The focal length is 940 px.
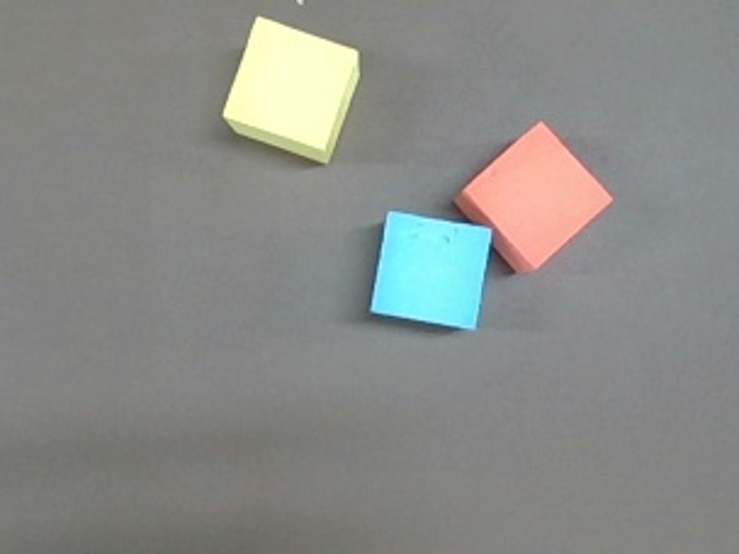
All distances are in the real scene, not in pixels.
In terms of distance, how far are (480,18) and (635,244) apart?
0.565 feet

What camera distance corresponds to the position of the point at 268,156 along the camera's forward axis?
603 millimetres

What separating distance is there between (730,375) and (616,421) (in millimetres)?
77

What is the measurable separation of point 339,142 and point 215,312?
13.4cm

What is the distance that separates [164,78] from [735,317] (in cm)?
39.1

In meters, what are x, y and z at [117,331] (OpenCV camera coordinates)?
(-0.162, 0.035, 0.599)

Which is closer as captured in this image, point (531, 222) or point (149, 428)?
point (531, 222)

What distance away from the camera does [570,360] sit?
0.599m

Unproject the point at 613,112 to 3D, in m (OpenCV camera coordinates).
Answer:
(0.152, -0.102, 0.604)

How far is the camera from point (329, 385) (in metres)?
0.598

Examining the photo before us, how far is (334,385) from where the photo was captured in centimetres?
59.8

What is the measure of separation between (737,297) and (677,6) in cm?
18.6

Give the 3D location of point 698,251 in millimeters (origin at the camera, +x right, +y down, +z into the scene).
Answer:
(206, -15, 601)

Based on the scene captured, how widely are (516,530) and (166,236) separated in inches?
11.50

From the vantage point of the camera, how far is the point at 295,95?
0.543m

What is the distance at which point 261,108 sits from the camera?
54.3 centimetres

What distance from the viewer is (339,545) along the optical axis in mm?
595

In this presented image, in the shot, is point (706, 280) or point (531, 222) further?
point (706, 280)

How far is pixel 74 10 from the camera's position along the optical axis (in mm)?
605

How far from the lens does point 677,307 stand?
600 mm
